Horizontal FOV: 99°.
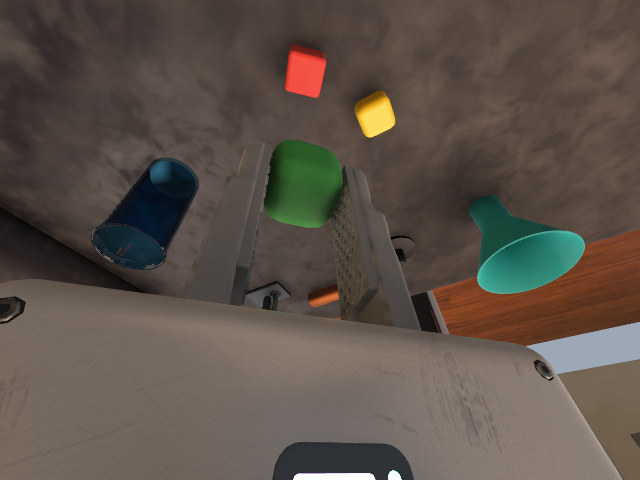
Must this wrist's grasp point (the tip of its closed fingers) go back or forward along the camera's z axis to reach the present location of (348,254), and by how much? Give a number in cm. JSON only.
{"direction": "back", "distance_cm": 4.4}

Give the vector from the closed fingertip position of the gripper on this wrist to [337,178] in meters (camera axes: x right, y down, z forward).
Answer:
(0.016, 0.014, -0.027)

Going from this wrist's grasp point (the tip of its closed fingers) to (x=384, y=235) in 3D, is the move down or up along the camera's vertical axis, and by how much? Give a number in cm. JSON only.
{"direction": "down", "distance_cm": 3.8}

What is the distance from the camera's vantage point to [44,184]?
0.36 metres

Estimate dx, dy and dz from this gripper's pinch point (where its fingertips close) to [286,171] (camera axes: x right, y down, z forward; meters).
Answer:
(-0.005, 0.013, -0.032)

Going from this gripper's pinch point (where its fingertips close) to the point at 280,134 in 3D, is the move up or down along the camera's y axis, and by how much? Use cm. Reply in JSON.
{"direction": "up", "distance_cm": 8.4}

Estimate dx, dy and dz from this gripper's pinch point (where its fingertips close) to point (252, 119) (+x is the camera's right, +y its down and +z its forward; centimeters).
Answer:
(-6.8, -9.6, 17.1)

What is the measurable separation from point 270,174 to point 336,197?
2.9 centimetres

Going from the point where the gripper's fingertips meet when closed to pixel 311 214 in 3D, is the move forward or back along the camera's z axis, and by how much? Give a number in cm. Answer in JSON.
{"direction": "back", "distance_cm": 2.1}

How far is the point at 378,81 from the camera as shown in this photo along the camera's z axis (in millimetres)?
289

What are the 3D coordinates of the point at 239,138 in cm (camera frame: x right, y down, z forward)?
(-9.5, -12.0, 32.6)

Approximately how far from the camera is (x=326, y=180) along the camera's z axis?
0.366 ft

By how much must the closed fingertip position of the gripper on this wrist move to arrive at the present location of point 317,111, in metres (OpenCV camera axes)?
(0.006, -0.104, 0.167)

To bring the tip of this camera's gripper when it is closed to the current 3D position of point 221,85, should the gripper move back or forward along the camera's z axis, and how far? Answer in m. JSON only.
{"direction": "forward", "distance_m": 0.146}

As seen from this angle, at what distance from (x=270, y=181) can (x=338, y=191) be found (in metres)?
0.03

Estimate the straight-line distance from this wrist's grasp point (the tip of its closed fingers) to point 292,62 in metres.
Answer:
0.16

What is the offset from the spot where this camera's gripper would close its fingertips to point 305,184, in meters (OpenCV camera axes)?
(0.003, 0.018, -0.030)

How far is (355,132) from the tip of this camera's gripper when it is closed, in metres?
0.21

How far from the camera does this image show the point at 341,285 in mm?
100

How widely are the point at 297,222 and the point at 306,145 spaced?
0.03 metres
